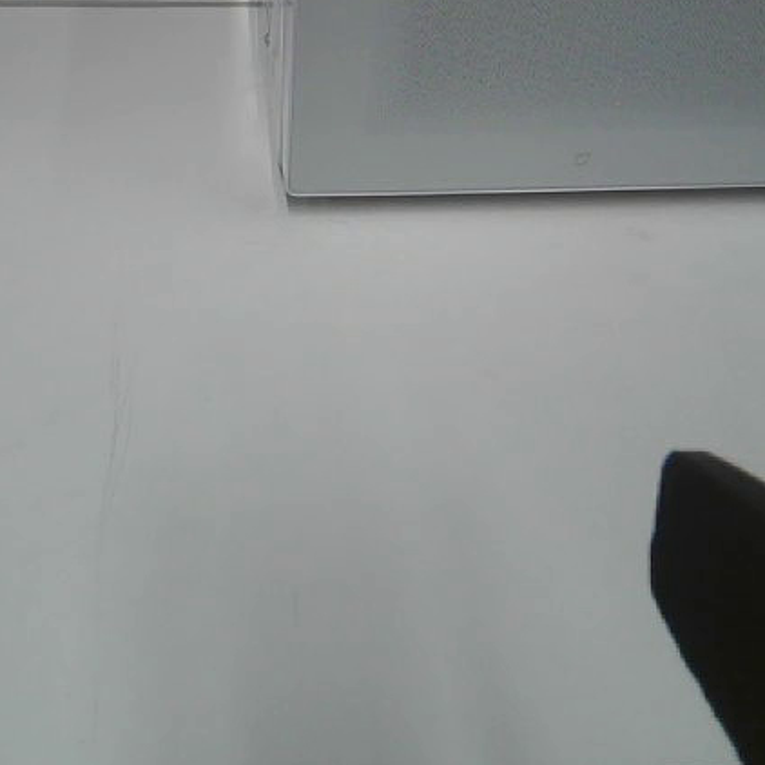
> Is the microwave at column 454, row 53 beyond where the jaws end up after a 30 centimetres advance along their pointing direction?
yes
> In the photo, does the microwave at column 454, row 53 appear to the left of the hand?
no
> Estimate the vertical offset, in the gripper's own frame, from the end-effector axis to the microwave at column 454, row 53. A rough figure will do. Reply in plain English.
The microwave at column 454, row 53 is 3 centimetres up.
